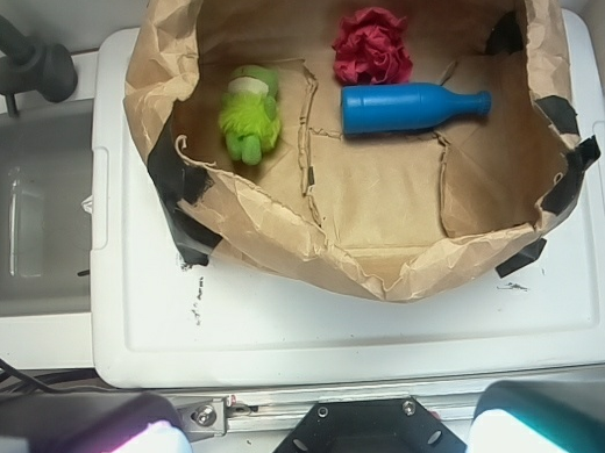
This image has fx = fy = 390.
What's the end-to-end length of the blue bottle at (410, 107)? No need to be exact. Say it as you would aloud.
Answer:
One hundred twelve millimetres.
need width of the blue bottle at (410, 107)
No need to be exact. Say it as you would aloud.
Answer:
Thirty-three millimetres.
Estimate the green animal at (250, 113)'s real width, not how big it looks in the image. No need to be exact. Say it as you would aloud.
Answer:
Forty-two millimetres.
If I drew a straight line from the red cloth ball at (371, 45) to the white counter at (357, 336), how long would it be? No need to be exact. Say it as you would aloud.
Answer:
Two hundred eleven millimetres.
